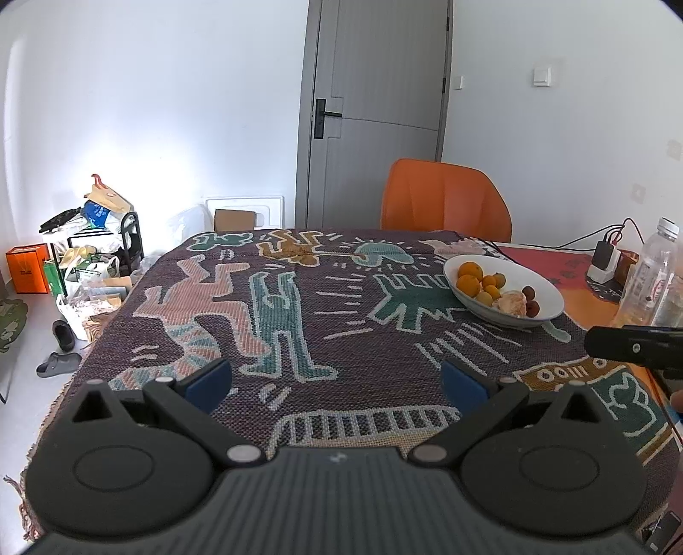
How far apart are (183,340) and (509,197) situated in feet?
4.66

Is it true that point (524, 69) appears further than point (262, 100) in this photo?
No

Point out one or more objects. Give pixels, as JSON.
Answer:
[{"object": "clear plastic bottle", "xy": [649, 278]}]

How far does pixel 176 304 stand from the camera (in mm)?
389

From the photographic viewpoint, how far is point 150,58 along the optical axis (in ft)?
4.08

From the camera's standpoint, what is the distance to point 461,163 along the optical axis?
1.63m

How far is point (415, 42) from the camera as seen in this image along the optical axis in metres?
1.47

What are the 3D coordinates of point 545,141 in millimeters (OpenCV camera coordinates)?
(834, -579, 981)

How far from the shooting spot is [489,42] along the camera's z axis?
1141 mm

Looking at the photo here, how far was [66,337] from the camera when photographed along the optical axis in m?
1.17

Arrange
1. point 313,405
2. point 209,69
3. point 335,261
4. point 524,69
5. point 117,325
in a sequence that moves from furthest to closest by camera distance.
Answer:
1. point 209,69
2. point 524,69
3. point 335,261
4. point 117,325
5. point 313,405

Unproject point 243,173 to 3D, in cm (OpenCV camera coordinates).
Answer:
(-55.0, -65.1, 170.7)

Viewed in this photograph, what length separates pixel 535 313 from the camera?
1.357 ft

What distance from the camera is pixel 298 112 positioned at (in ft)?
5.23

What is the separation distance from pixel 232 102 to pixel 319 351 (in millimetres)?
1696

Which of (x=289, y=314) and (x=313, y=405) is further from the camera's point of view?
(x=289, y=314)

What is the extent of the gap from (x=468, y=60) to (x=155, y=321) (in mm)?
1927

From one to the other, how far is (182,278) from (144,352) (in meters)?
0.18
